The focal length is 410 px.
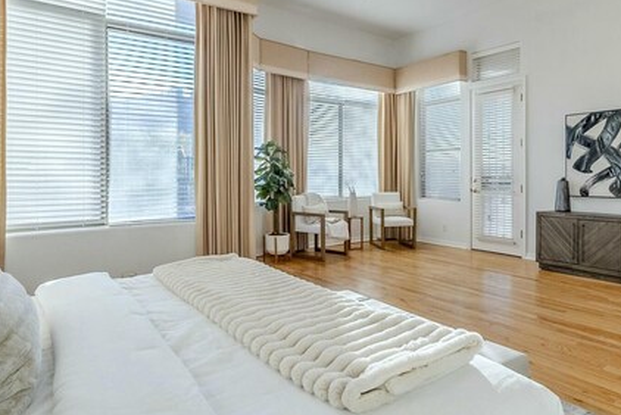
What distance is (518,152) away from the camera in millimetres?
5302

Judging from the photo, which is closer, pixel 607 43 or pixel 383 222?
pixel 607 43

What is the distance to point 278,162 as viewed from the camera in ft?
17.4

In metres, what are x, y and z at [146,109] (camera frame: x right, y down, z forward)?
(-1.43, -0.87, 3.63)

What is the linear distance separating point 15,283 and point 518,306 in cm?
348

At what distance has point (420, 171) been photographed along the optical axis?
687 centimetres

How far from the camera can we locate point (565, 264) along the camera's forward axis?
14.9 feet

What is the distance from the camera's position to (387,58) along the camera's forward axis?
22.7 feet

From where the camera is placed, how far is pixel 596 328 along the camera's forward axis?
2965mm

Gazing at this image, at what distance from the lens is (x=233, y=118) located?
150 inches

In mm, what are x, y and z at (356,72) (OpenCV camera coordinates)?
(751, -2163, 6334)

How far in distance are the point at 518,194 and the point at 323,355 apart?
5.04m

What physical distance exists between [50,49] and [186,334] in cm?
288

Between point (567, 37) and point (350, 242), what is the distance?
4.01 metres

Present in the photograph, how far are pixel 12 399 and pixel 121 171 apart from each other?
2.74 m

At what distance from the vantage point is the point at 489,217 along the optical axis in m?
5.80

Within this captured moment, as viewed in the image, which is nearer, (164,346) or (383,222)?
(164,346)

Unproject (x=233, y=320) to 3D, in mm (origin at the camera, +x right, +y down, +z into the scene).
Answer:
(-263, 383, 1497)

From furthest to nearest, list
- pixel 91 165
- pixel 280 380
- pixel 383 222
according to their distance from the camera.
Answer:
pixel 383 222 > pixel 91 165 > pixel 280 380

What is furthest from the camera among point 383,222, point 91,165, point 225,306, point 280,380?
point 383,222

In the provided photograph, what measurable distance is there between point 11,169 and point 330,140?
4252mm

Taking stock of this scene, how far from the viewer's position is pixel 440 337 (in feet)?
4.24
